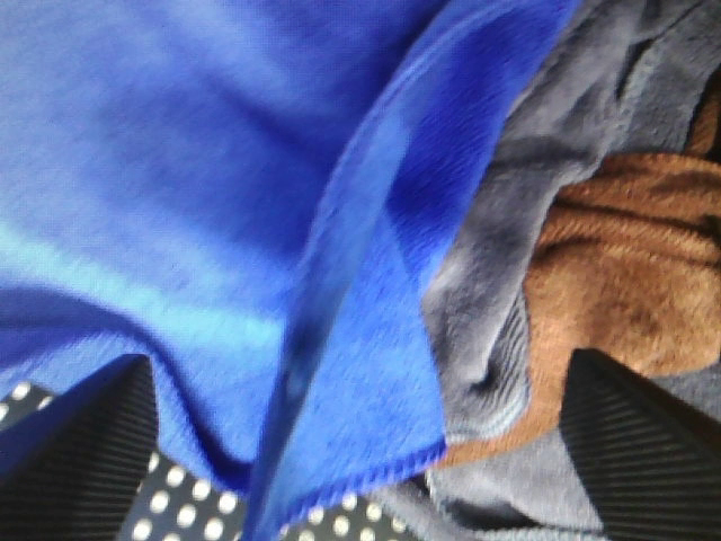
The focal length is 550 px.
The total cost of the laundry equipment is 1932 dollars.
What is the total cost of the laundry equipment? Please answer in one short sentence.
The total cost of the laundry equipment is 1932 dollars.
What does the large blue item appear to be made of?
Soft, fuzzy fabric
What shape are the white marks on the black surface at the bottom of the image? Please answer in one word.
Round
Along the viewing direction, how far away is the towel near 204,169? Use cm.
Approx. 16.0 cm.
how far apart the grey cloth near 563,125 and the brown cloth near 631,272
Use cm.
Approx. 4.4 cm.
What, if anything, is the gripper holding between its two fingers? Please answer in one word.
Nothing
